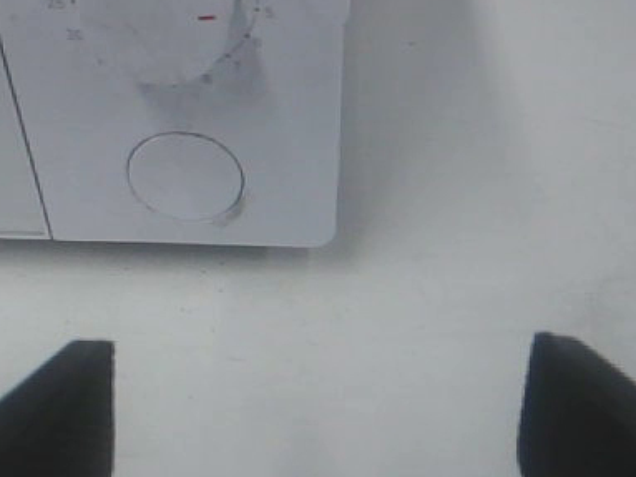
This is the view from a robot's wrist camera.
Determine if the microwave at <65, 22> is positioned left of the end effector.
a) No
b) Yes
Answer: b
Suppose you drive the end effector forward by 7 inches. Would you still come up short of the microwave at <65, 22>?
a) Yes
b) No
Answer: b
